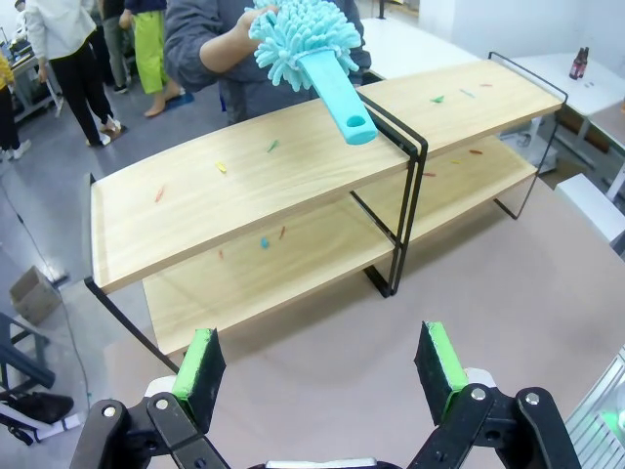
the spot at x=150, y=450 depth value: 8.5 centimeters.
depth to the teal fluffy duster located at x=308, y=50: 30.1 centimeters.
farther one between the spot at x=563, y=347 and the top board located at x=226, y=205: The spot at x=563, y=347.
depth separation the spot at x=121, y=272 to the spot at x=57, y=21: 127.1 centimeters.
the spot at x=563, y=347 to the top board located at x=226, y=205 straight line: 68.7 centimeters.
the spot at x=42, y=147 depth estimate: 289.6 centimeters.
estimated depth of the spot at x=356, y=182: 40.3 centimeters.
